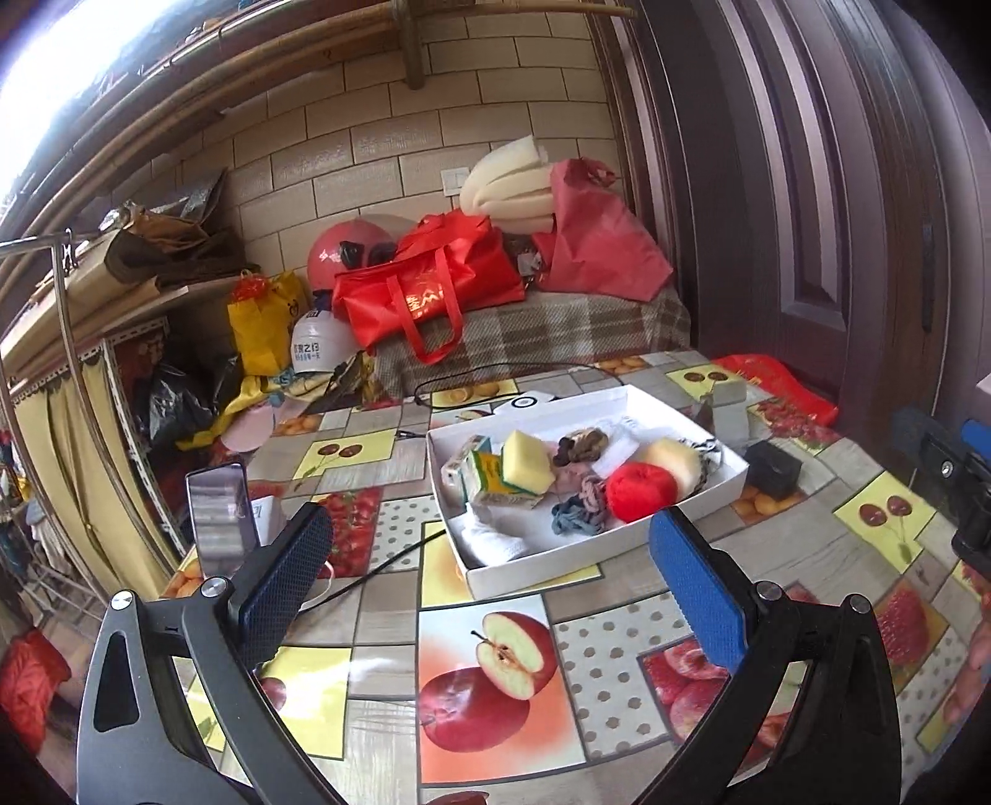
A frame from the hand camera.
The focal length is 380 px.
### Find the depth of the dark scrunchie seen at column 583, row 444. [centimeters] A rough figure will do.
Close to 36 centimeters.

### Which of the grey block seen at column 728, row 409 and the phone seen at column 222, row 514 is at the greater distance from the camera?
The grey block is further away.

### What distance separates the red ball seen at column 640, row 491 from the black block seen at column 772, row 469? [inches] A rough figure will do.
Approximately 6 inches.

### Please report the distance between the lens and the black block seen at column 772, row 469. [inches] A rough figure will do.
Somewhere near 12 inches.

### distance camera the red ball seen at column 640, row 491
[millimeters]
That's 312 millimeters.

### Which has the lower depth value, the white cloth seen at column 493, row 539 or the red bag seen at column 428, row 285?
The white cloth is the nearer one.

